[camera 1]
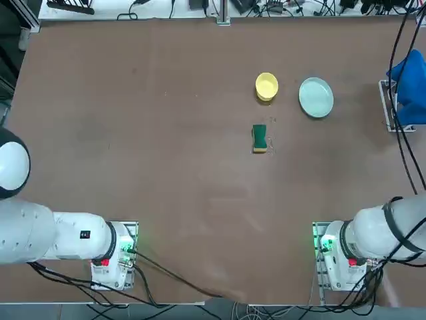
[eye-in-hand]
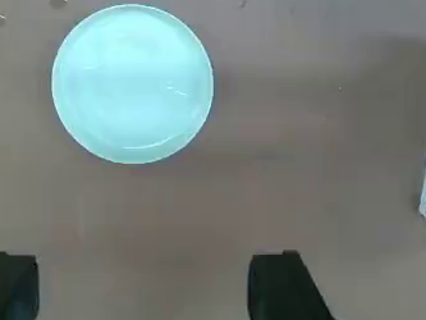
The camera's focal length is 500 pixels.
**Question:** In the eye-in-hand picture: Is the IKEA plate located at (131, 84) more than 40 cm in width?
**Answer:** No.

